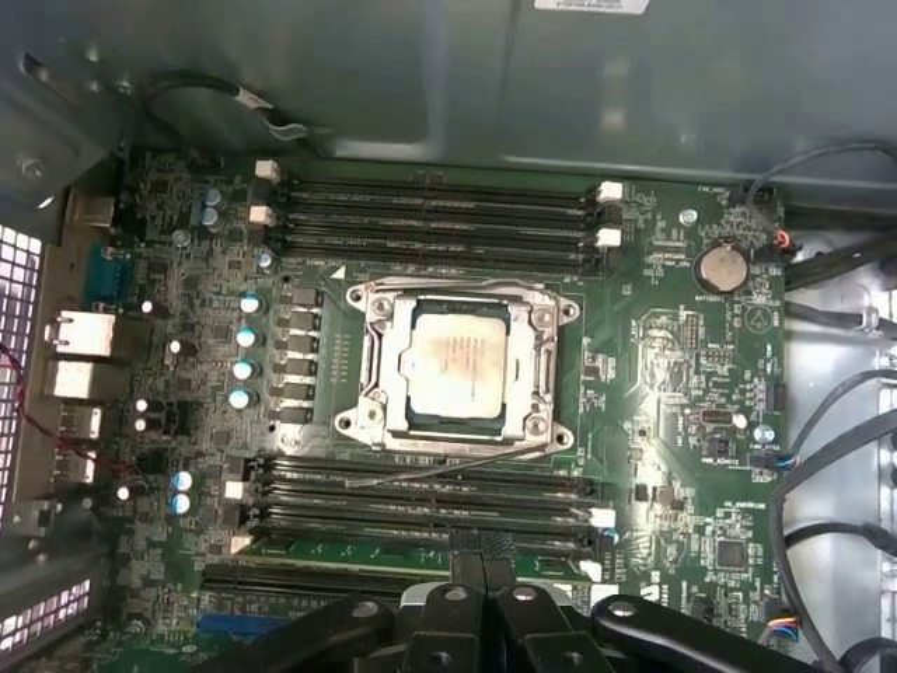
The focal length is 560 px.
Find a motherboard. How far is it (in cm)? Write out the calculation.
Position in the image: (402, 361)
Edge pixels: (121, 411), (782, 403)
Apparent size = √((782 - 121)² + (411 - 403)²) = 661 px
Actual size ≈ 29.2 cm
Distance from the camera = focal length × actual size / apparent size = 560 × 29.2 / 661 = 24.7 cm
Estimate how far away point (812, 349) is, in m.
0.26
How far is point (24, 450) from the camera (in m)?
0.21
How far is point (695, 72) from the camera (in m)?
0.18
